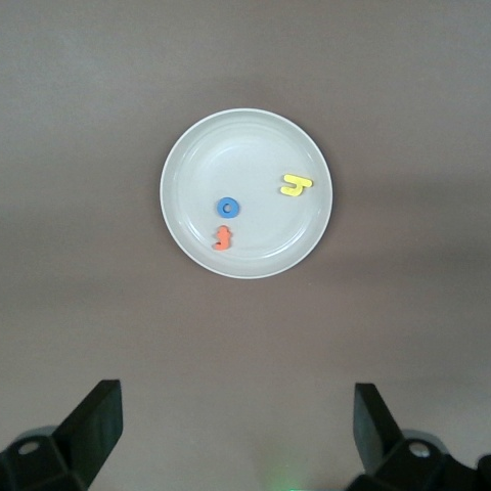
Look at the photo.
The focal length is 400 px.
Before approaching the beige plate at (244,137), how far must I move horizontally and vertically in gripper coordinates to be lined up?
1.2 cm left, 15.0 cm up
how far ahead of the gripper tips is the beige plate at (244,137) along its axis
30.3 cm
